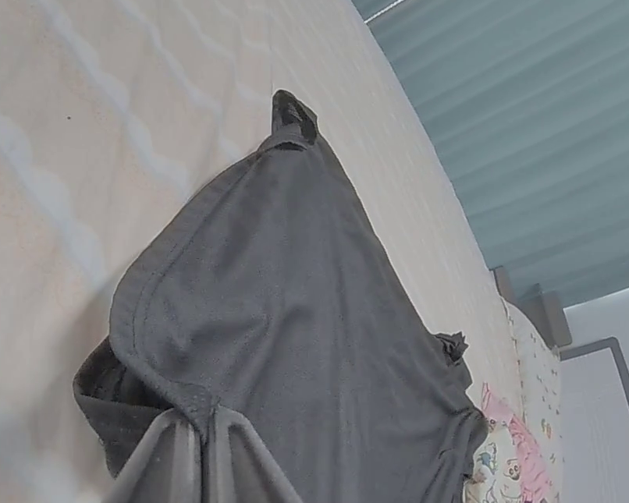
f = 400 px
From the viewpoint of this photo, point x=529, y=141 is 1.667 m away.
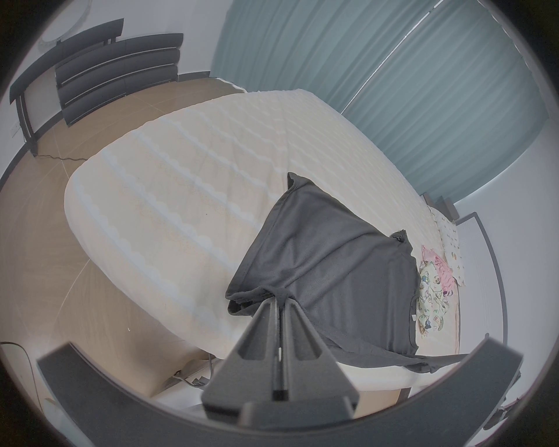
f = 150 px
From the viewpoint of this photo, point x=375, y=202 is 0.495 m away.
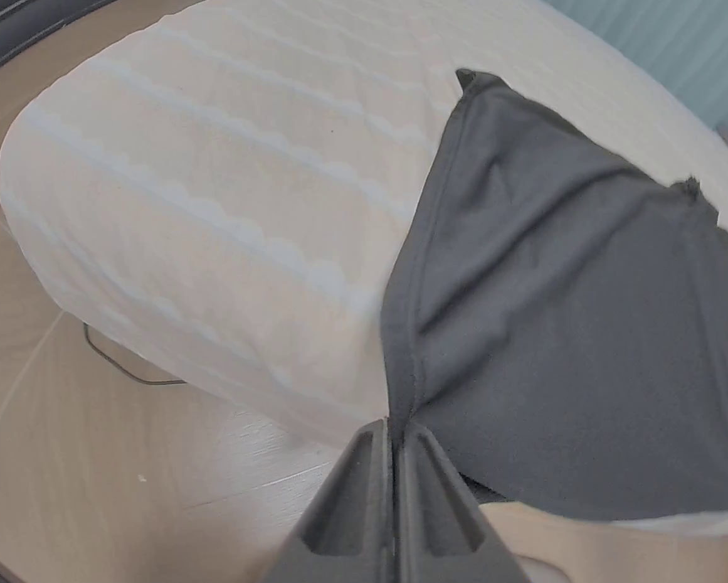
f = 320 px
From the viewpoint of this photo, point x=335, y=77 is 0.279 m away.
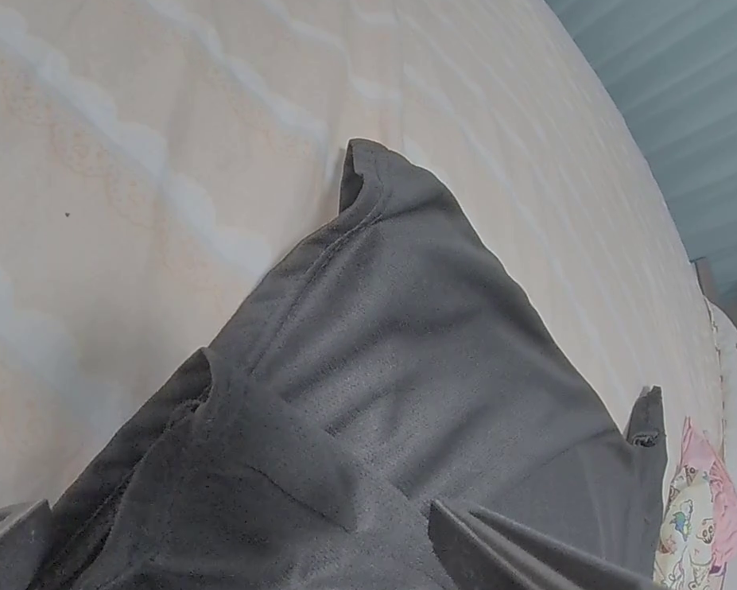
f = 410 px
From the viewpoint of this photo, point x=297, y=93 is 0.203 m away.
